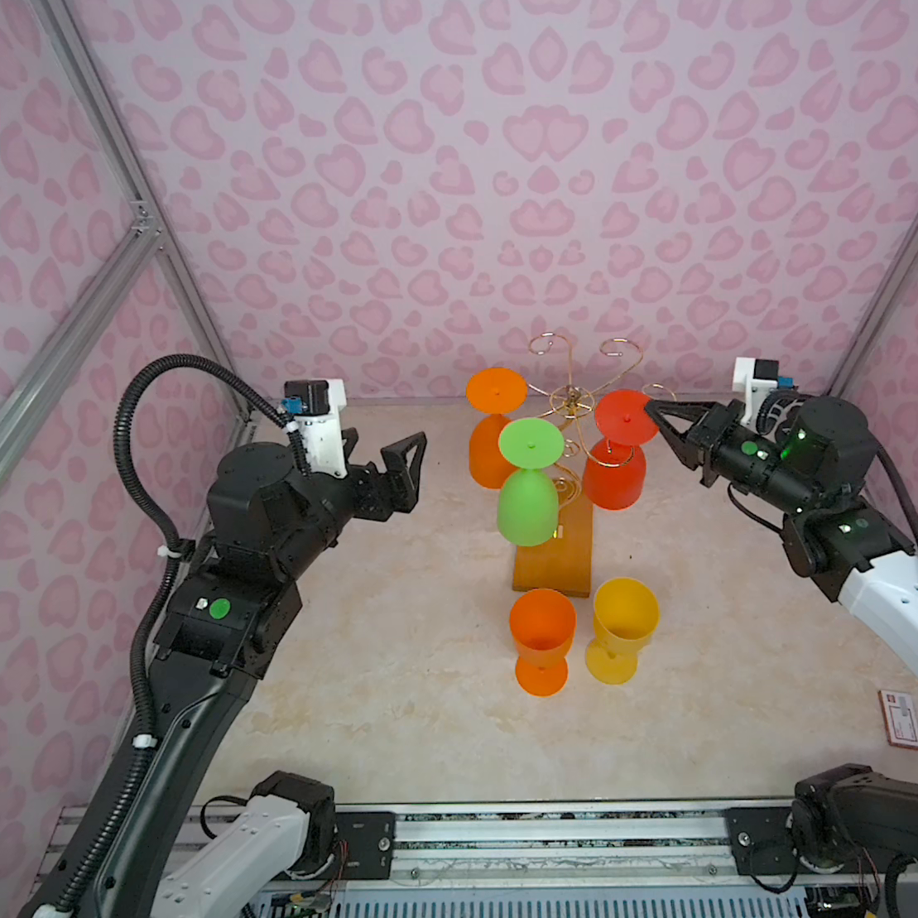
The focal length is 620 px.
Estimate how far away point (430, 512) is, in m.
1.06
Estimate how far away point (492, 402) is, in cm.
76.5
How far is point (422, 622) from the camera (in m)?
0.94
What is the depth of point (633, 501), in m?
0.83
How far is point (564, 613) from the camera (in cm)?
77.5
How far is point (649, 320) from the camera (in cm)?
113.1
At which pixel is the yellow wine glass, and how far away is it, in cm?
(625, 616), 83.5 cm
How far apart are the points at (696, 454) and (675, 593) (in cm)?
39.8
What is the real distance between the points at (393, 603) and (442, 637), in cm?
9.7
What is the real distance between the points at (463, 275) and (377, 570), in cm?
51.4
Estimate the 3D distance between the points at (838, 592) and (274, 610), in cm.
47.9
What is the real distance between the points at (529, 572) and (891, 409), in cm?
71.2
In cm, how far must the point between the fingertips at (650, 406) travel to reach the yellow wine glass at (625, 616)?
30.1
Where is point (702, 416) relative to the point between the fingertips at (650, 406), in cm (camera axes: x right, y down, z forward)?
4.8, 1.5, -3.7
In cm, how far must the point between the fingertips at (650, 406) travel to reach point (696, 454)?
9.3
